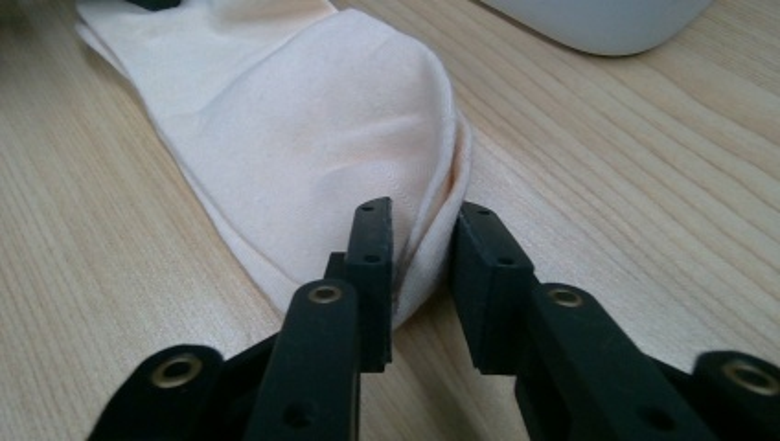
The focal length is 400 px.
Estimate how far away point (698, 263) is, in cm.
10.8
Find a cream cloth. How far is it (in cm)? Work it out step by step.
Location: (309, 124)
Edges: (196, 192), (412, 40)
Span in pixels = √((412 - 196)² + (192 - 40)²) = 264 px
Actual span ≈ 7.7 cm
Depth = focal length · actual span / span in pixels = 400 · 7.7 / 264 = 11.7 cm
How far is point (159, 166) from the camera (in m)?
0.134
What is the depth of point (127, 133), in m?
0.142
